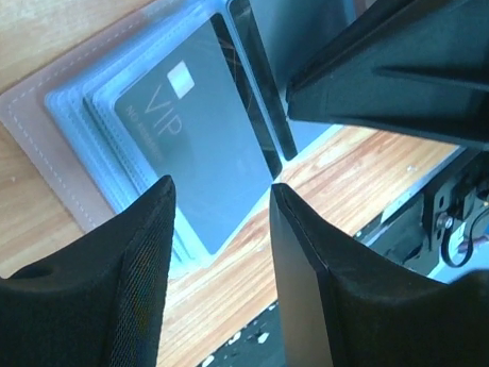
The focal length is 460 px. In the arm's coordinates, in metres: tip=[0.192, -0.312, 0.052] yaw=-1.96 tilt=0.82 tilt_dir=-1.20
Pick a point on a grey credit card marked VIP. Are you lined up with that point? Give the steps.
Grey credit card marked VIP: at (181, 110)
Spot straight below the gripper: (181, 165)
Offset right in the image ≈ 0.001 m
Offset up in the image ≈ 0.020 m
Image right, in the arm's axes = (cos(yaw), sin(yaw)) = (cos(-1.96), sin(-1.96)) = (-0.379, -0.925)
Image up, in the arm's axes = (-sin(yaw), cos(yaw)) = (0.925, -0.379)
Move = offset right * image right + offset up * image up = 0.001 * (-0.379, -0.925) + 0.020 * (0.925, -0.379) = (0.018, -0.009) m
New position = tip + move = (0.192, -0.312) + (0.018, -0.009) = (0.210, -0.321) m
Length of the move = sqrt(0.018^2 + (-0.009)^2) = 0.02012 m
Lined up (within 0.02 m)? 0.02012 >= 0.02, so no
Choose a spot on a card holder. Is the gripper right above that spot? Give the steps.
Card holder: at (152, 104)
Spot straight below the gripper: (181, 165)
Offset right in the image ≈ -0.010 m
Offset up in the image ≈ 0.025 m
Image right, in the arm's axes = (cos(yaw), sin(yaw)) = (cos(-1.96), sin(-1.96)) = (-0.379, -0.925)
Image up, in the arm's axes = (-sin(yaw), cos(yaw)) = (0.925, -0.379)
Move = offset right * image right + offset up * image up = -0.010 * (-0.379, -0.925) + 0.025 * (0.925, -0.379) = (0.027, 0.000) m
New position = tip + move = (0.192, -0.312) + (0.027, 0.000) = (0.219, -0.312) m
Length of the move = sqrt(0.027^2 + 0.000^2) = 0.027 m
Lined up (within 0.02 m)? 0.027 >= 0.02, so no
